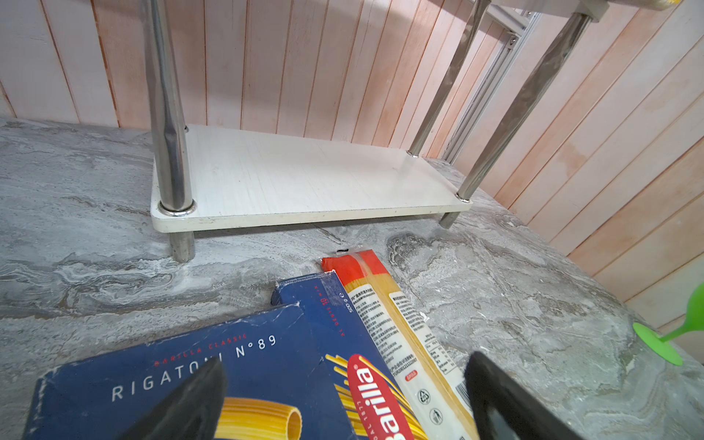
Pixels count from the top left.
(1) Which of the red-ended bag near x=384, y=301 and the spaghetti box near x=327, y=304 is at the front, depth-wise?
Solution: spaghetti box
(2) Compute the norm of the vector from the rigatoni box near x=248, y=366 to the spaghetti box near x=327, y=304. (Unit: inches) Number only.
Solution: 3.7
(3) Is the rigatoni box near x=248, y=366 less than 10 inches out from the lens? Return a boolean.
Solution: true
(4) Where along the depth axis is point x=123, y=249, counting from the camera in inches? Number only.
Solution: 10.2
